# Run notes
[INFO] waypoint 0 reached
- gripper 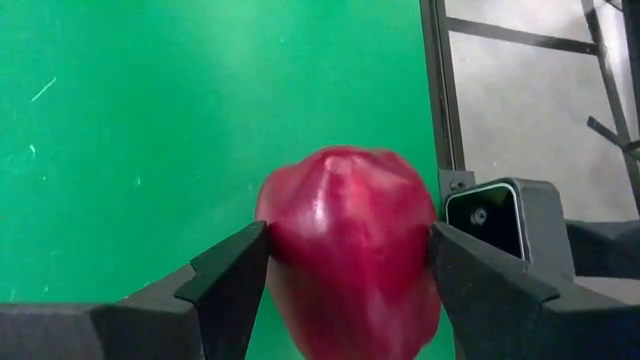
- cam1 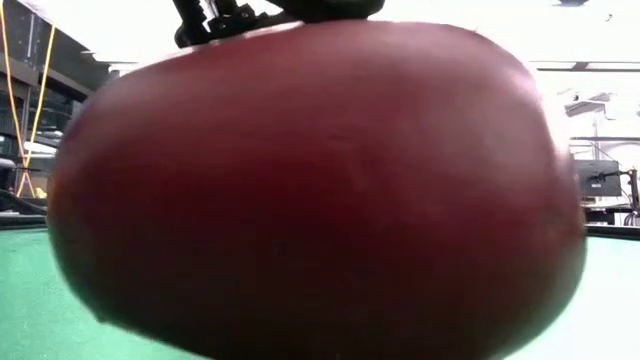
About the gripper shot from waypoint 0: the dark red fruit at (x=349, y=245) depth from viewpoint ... 4 in
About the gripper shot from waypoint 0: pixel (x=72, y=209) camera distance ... 5 in
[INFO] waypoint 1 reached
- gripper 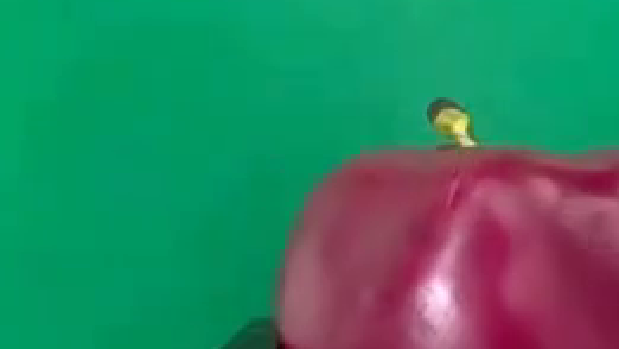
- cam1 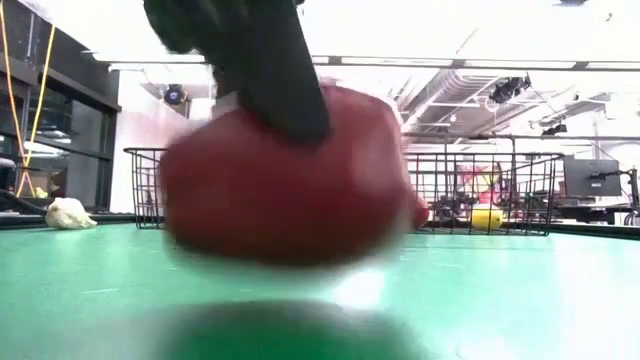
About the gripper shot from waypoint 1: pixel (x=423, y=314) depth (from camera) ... 3 in
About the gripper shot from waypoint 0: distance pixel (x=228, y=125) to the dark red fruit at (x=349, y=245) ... 3 in
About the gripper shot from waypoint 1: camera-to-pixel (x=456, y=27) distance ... 7 in
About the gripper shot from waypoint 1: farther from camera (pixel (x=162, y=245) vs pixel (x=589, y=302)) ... pixel (x=162, y=245)
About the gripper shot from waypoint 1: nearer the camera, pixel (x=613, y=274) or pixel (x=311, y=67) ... pixel (x=613, y=274)
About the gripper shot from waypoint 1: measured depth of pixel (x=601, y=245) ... 3 in
